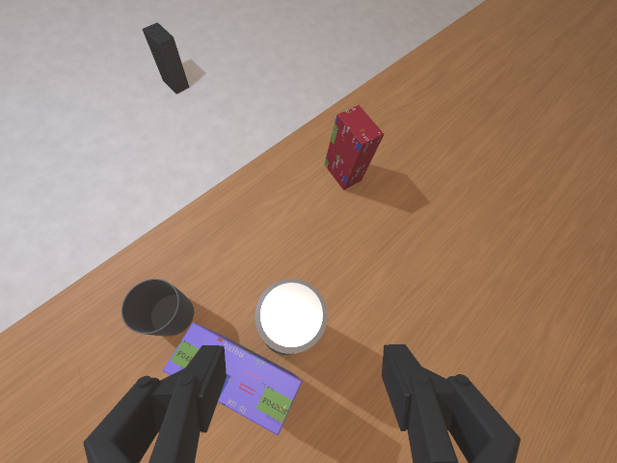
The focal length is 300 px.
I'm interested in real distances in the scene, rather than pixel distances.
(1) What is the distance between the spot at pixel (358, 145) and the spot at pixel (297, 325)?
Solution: 8.4 inches.
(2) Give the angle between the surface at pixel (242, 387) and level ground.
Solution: 0 degrees.
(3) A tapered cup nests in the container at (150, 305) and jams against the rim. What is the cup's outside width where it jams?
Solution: 1.9 inches.
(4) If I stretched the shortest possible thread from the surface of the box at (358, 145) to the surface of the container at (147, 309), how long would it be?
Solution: 9.4 inches.
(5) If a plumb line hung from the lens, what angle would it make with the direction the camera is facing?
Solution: 24 degrees.
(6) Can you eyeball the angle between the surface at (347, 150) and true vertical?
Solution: 0 degrees.
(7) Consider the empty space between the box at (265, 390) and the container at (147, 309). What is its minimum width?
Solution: 1.3 inches.
